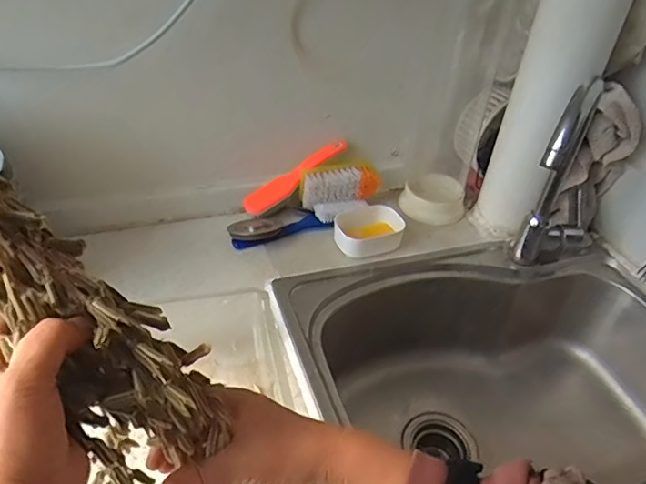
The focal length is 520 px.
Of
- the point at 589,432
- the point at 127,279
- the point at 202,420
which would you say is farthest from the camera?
the point at 589,432

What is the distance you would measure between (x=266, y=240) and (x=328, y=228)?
0.320 ft

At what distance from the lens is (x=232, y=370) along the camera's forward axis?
1.992 ft

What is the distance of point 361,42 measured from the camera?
799mm

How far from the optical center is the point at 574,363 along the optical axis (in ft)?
2.719

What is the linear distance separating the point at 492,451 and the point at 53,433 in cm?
65.7

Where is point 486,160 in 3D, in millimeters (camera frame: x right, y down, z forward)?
(270, -135, 862)

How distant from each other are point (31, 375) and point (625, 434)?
80.0 centimetres

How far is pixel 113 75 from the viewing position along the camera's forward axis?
0.690 m

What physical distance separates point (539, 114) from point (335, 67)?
31.4cm

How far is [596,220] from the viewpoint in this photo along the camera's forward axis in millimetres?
844

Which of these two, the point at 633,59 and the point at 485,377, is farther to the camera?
the point at 485,377

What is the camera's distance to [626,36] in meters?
0.684

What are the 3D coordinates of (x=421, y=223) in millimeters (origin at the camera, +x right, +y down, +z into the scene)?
(165, -31, 871)

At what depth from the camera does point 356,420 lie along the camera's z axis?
30.25 inches

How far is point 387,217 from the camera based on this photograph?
0.819 meters

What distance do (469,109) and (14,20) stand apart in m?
0.630

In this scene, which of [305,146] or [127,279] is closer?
[127,279]

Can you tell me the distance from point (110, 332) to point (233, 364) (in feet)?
1.076

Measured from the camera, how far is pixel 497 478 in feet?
1.130

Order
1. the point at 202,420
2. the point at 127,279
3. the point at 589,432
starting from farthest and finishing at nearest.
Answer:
the point at 589,432, the point at 127,279, the point at 202,420

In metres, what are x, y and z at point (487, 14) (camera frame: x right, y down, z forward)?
(0.225, -0.312, 0.714)

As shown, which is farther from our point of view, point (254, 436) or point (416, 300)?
point (416, 300)
